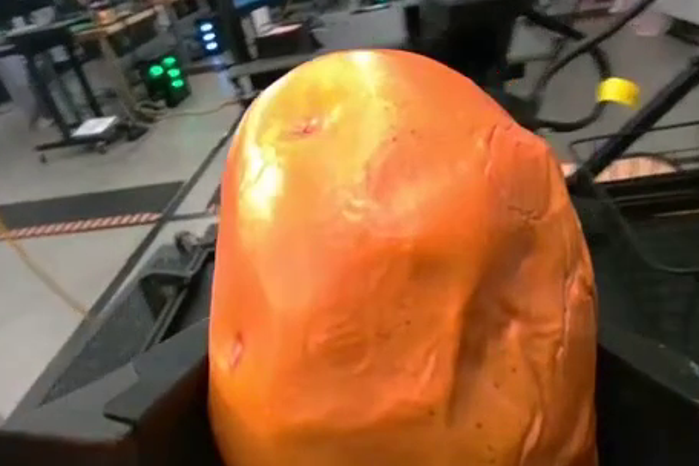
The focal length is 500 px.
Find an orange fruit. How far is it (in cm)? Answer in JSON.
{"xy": [394, 284], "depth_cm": 6.5}
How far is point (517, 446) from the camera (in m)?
0.07
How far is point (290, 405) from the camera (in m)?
0.07
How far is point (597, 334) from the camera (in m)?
0.08
